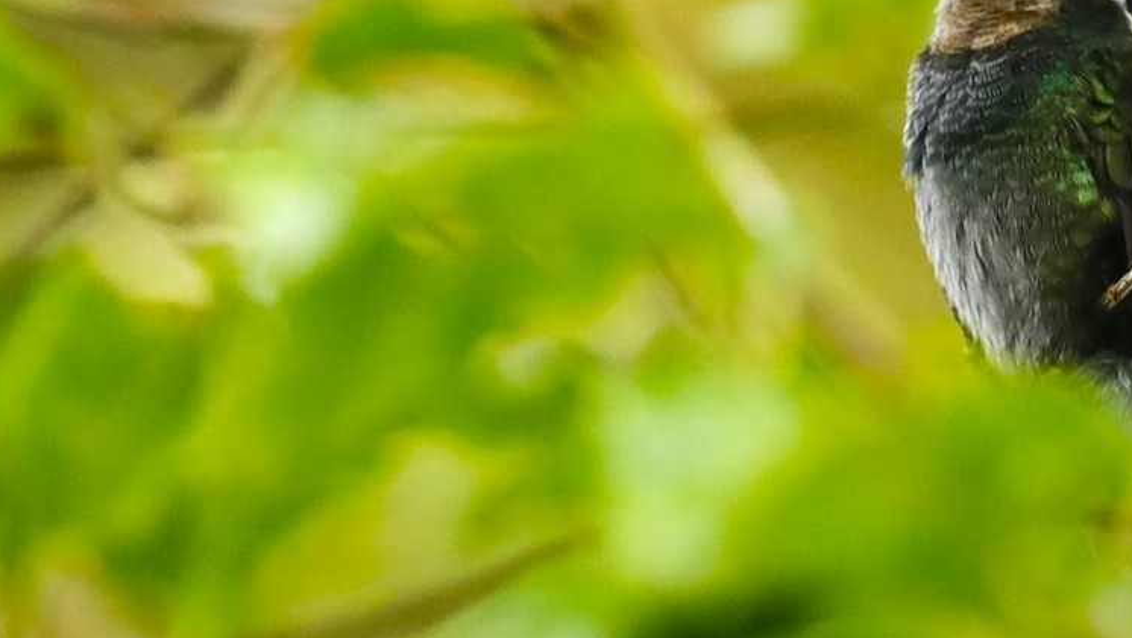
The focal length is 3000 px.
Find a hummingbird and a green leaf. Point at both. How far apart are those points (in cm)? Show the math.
Hummingbird: pixel (1094, 195), depth: about 39.9 cm
Green leaf: pixel (419, 34), depth: about 37.9 cm
Difference across the image: about 9.0 cm
Depth difference = 39.9 - 37.9 = 2.0 cm
Straight-line distance = sqrt(difference across the image^2 + depth difference^2) = sqrt(9.0^2 + 2.0^2) = 9.2 cm
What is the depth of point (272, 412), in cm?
34.1
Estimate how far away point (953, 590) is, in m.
0.28
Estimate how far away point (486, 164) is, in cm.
33.1
